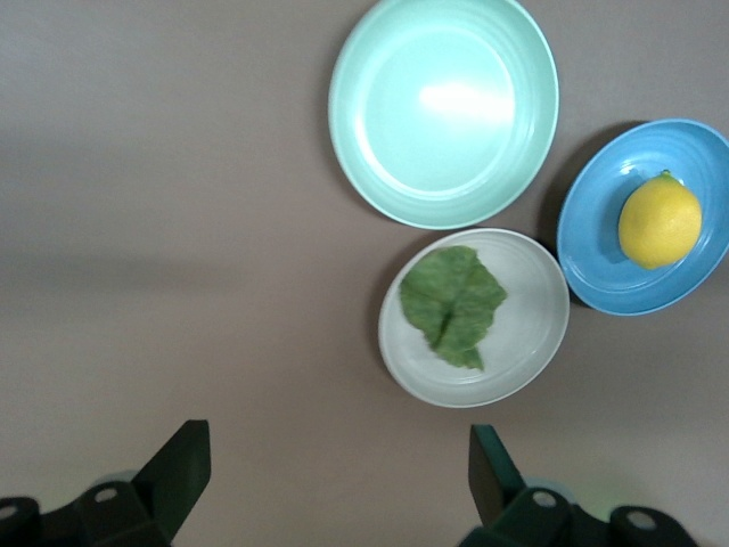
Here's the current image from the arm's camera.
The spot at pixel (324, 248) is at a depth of 16.6 in.
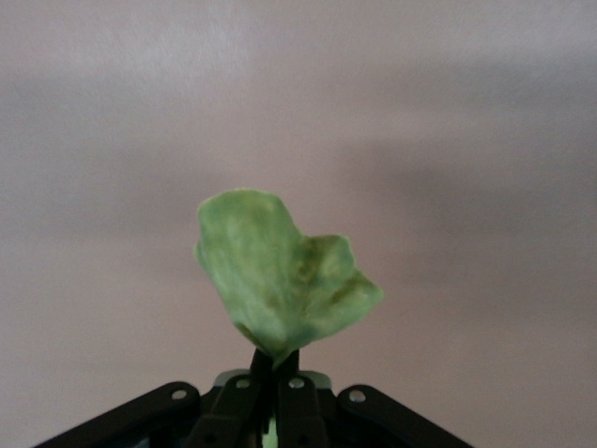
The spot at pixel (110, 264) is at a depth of 14.7 in.
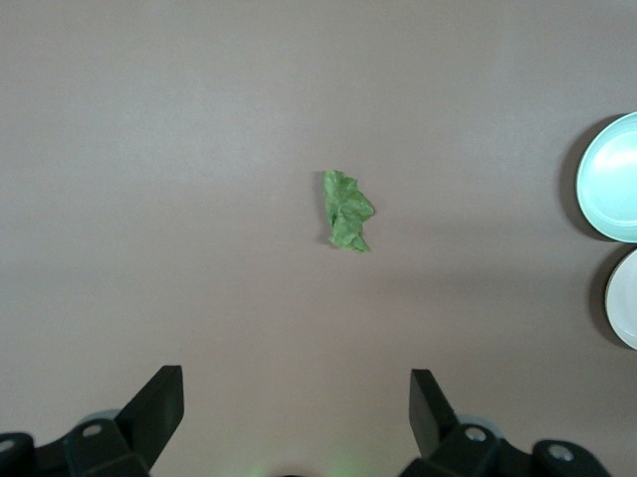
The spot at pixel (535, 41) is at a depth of 22.5 in.
